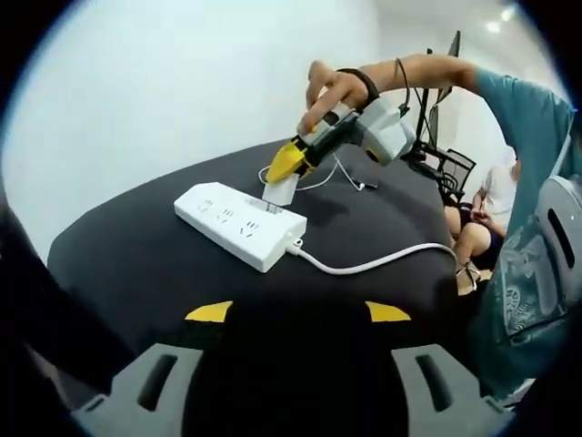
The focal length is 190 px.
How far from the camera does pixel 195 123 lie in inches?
18.26

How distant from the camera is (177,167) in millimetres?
479

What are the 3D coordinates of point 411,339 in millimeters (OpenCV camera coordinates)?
(51, 53, 60)

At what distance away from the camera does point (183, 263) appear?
0.690 ft

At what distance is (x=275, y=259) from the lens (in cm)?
22.7

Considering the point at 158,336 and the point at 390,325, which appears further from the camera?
the point at 158,336

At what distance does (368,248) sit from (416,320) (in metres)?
0.130

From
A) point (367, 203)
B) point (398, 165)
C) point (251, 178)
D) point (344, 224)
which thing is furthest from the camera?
point (398, 165)

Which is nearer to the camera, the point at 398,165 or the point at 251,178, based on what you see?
the point at 251,178

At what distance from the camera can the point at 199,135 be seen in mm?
495

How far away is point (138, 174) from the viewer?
0.374 meters

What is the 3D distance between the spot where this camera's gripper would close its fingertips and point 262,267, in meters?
0.088

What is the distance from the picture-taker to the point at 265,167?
50.6 cm

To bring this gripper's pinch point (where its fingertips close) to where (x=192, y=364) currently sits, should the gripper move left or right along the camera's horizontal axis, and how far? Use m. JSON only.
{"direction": "left", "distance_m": 0.035}

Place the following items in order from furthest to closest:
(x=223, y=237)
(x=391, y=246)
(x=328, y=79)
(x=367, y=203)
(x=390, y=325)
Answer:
(x=367, y=203), (x=391, y=246), (x=223, y=237), (x=328, y=79), (x=390, y=325)

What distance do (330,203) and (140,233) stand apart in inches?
13.83

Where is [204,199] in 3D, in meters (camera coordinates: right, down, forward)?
(-0.140, -0.029, 0.274)

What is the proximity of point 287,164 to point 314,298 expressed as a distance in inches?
5.91

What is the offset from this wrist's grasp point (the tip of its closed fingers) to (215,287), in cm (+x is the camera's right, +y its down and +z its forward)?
(-8.5, 2.5, 6.6)

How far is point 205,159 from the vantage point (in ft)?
1.817

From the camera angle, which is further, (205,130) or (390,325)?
(205,130)

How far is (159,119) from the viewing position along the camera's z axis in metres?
0.362

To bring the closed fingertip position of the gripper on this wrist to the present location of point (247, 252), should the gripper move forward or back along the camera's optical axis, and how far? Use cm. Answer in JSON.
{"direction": "forward", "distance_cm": 8.4}

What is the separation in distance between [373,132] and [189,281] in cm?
26.9

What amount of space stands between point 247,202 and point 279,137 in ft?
2.101

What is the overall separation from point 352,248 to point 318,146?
0.484ft

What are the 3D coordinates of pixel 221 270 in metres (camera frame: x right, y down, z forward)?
(-0.086, 0.062, 0.210)
